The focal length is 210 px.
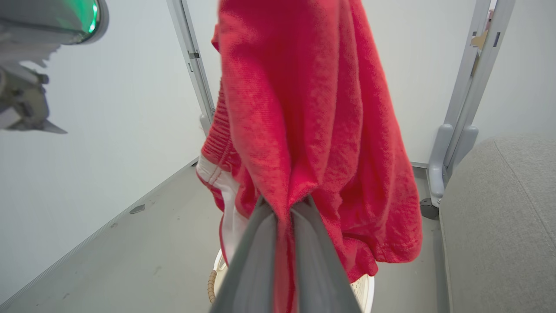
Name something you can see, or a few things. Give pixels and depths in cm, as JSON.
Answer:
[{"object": "basket", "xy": [364, 288], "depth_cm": 36.8}]

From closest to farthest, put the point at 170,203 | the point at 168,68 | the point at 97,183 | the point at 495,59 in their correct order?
the point at 495,59
the point at 97,183
the point at 168,68
the point at 170,203

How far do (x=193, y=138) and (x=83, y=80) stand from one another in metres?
0.437

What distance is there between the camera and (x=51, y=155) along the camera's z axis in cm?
54.6

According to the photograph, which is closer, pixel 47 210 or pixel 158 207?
pixel 47 210

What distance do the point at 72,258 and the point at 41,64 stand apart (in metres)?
0.632

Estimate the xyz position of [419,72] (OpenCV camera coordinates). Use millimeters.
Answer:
(438, -254, 639)

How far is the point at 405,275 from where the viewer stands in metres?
0.522

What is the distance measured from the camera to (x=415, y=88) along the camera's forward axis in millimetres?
665

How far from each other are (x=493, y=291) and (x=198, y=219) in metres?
0.778

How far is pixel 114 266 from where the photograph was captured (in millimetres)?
656

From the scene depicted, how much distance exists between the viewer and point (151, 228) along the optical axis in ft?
2.539

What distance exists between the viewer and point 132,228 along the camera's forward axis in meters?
0.788

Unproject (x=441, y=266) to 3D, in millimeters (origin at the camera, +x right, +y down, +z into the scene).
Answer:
(420, 285, 526)

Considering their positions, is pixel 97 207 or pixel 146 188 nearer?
pixel 97 207

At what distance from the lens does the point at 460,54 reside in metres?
0.576

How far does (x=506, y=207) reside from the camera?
299 mm

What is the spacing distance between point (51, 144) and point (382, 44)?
3.227ft
